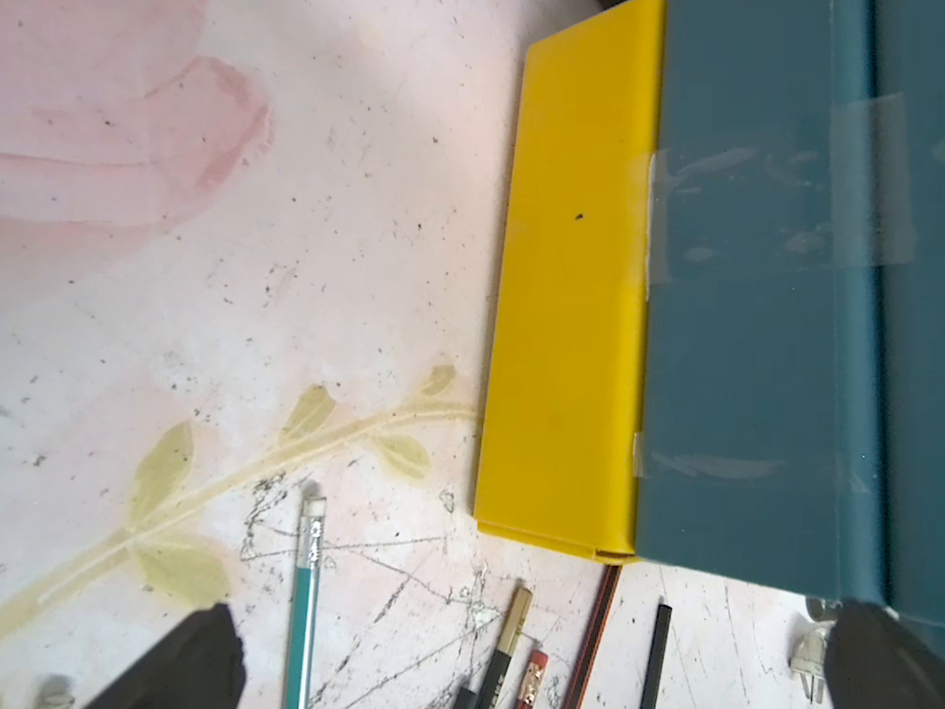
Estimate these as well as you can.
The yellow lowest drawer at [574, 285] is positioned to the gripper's right.
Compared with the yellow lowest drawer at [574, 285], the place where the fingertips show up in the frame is lower.
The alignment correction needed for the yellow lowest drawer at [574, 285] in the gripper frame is 15 millimeters to the right and 20 millimeters down.
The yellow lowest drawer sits 242 millimeters from the camera.
